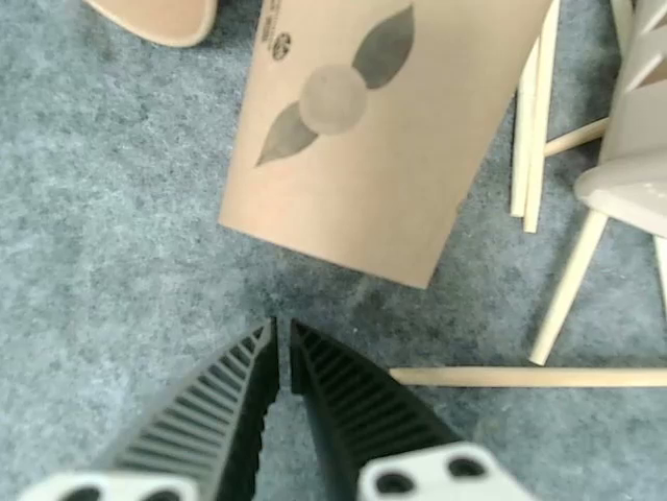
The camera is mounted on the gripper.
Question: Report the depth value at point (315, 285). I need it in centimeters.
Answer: 12.4 cm.

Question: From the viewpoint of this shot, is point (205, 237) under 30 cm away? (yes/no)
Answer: Yes.

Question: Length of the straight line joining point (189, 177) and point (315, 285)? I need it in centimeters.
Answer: 4.3 cm.

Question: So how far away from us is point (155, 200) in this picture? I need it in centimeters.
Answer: 12.2 cm.

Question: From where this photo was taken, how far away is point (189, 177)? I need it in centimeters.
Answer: 12.2 cm.

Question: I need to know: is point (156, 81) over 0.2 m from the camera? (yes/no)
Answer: No.

